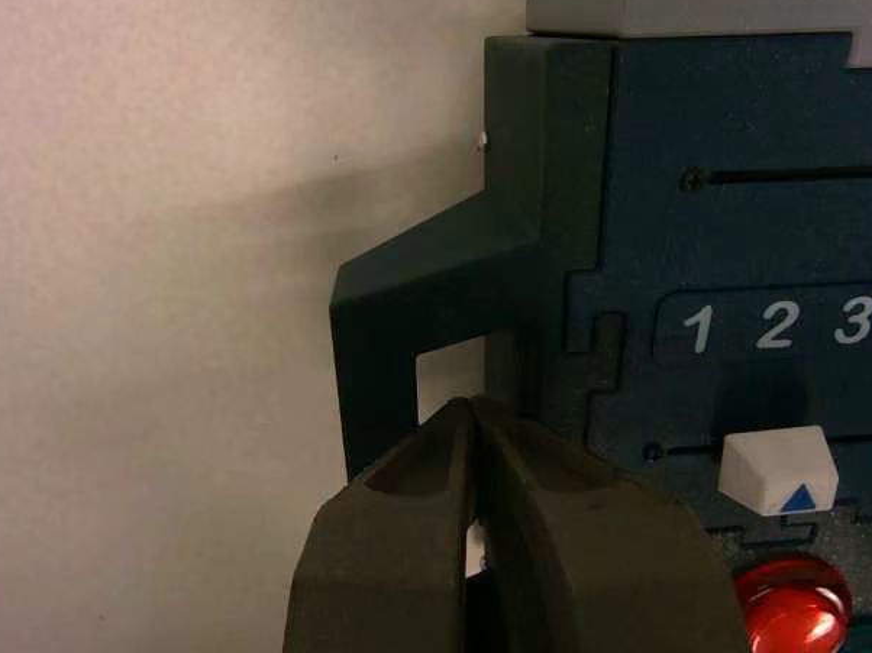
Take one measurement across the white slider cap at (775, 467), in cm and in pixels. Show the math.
True size ≈ 1.5 cm
Endpoints: (772, 429), (781, 515)
Size in pixels = √((781 - 772)² + (515 - 429)²) = 86 px
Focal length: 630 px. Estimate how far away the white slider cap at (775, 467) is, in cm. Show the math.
Depth = focal length · true size / size in pixels = 630 · 1.5 / 86 = 11.0 cm
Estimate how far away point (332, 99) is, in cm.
14.7
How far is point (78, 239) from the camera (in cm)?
15.8
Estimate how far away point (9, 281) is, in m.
0.16
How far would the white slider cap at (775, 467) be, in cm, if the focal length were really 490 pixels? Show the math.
Depth = focal length · true size / size in pixels = 490 · 1.5 / 86 = 8.5 cm
